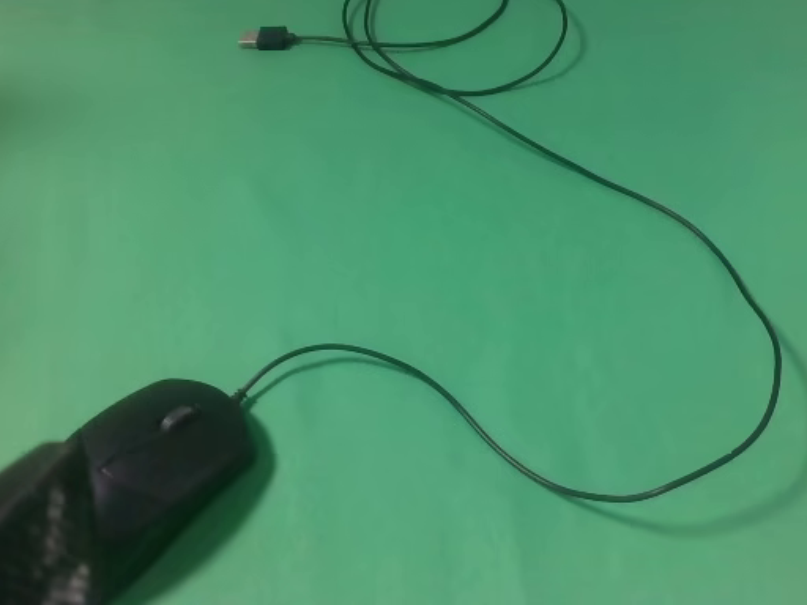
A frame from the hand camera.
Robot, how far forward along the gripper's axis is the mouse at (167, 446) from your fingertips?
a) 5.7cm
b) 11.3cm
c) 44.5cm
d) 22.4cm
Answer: d
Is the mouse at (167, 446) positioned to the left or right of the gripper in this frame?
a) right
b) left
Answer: b
